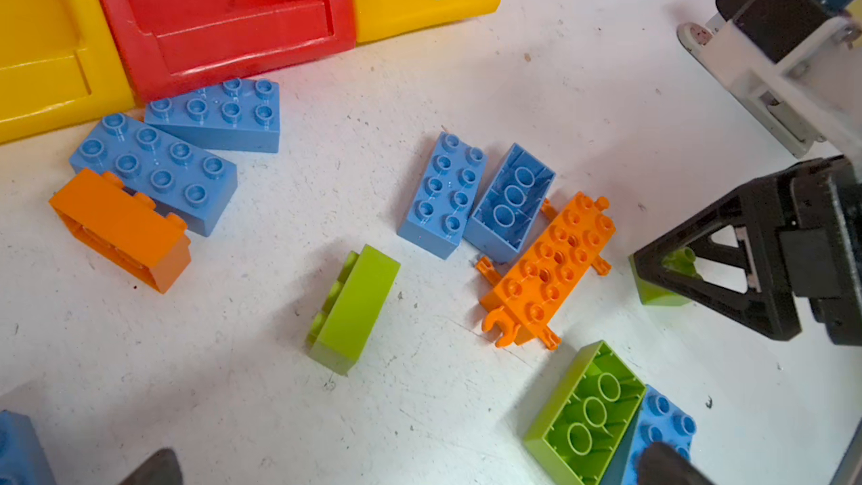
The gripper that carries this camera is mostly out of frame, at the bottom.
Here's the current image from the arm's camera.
The off-center distance of the inverted lime green brick near (587, 417) from the gripper centerline is 3.5 inches right.
Projected onto the approach axis, the distance from the fingertips to the inverted lime green brick near (587, 417) comes to 3.6 inches.
